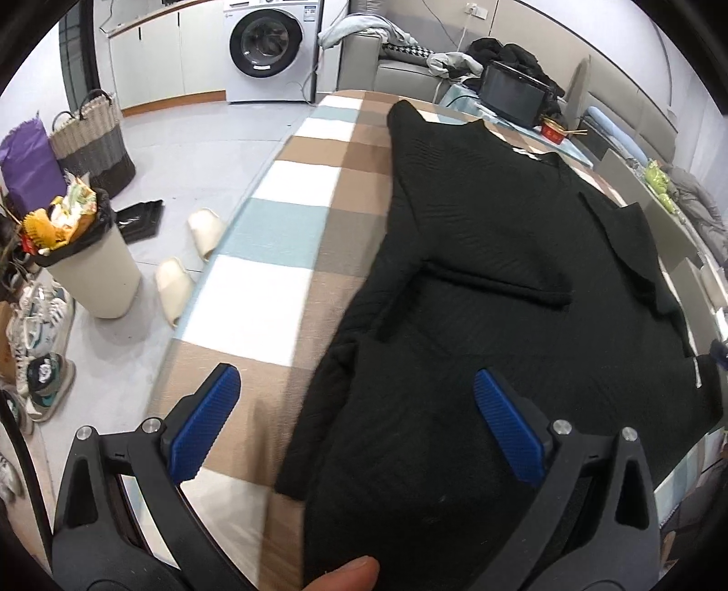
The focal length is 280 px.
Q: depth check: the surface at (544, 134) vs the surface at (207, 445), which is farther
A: the surface at (544, 134)
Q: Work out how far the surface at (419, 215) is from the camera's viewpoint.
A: ~21.0 cm
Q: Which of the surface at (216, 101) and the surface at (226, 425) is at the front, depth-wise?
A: the surface at (226, 425)
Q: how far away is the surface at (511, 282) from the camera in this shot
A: ~18.5 cm
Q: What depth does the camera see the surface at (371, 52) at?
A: ~111.5 cm
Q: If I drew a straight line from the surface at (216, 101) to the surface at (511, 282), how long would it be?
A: ~231.4 cm
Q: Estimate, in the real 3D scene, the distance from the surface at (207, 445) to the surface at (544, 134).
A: ~130.8 cm
